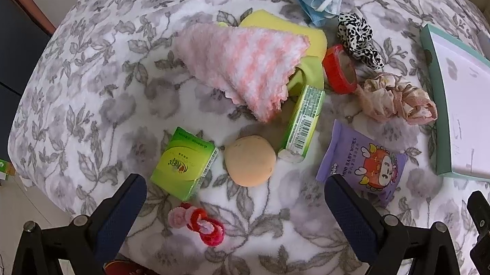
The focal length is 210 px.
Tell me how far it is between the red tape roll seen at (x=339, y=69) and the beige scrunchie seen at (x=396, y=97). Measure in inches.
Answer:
3.2 inches
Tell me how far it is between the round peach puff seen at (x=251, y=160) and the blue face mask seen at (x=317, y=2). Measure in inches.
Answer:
7.8 inches
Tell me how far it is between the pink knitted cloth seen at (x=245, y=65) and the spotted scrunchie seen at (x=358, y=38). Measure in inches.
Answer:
5.3 inches
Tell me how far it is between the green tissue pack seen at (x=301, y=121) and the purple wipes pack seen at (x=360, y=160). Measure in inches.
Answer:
3.1 inches
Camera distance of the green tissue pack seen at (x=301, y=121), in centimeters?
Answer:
17.0 centimeters
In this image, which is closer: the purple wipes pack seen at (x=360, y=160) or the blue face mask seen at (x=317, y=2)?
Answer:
The purple wipes pack
